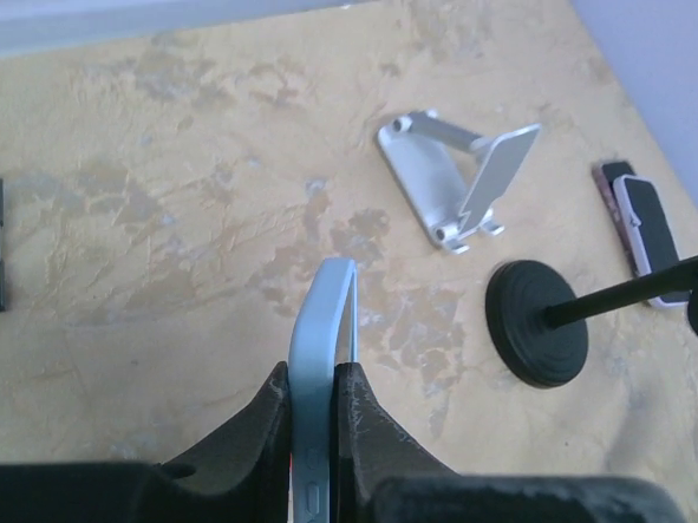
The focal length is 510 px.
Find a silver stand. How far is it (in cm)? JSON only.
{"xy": [422, 177], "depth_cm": 41.8}
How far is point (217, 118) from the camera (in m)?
0.34
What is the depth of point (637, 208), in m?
0.55
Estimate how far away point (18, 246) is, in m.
0.26
